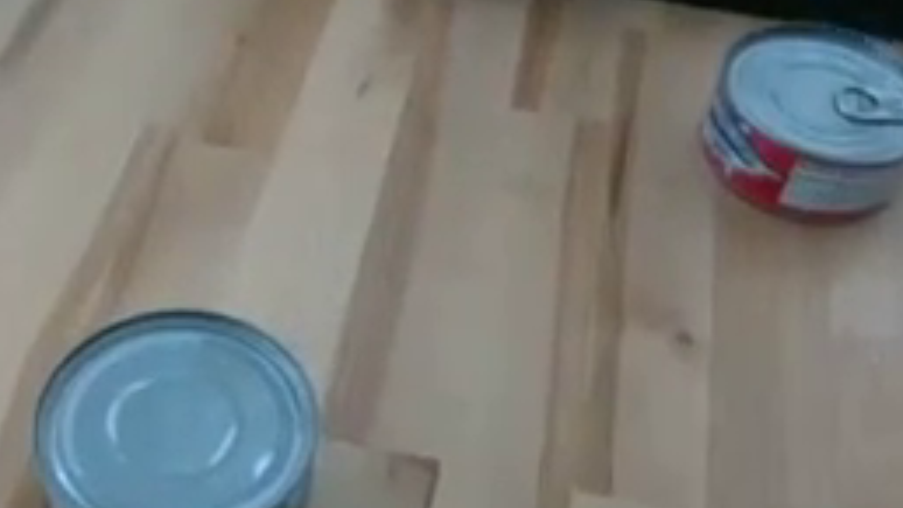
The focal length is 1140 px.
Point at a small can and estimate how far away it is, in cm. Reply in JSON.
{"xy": [176, 425], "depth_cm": 34.1}
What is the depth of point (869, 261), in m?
0.44
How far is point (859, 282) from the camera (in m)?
0.43
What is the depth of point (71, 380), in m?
0.35
